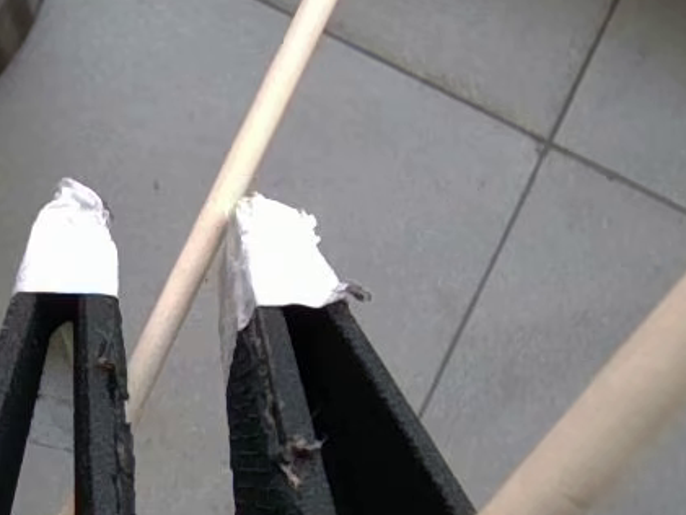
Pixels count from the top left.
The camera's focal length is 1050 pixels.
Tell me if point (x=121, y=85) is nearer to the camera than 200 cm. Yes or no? Yes.
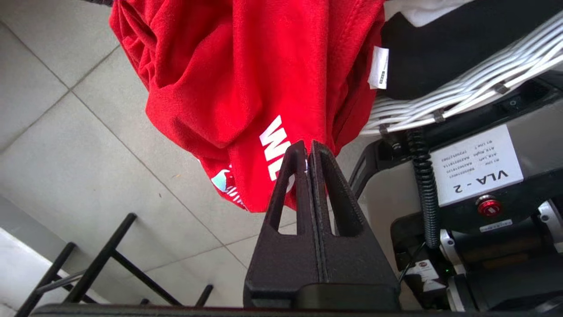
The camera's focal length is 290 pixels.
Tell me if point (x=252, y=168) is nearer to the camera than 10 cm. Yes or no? No.
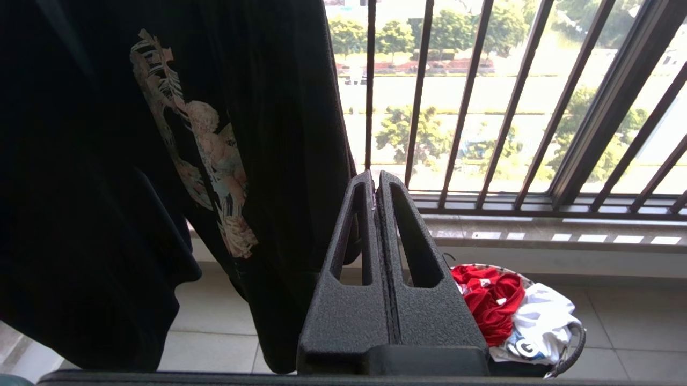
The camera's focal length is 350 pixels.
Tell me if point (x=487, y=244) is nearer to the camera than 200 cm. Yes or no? Yes.
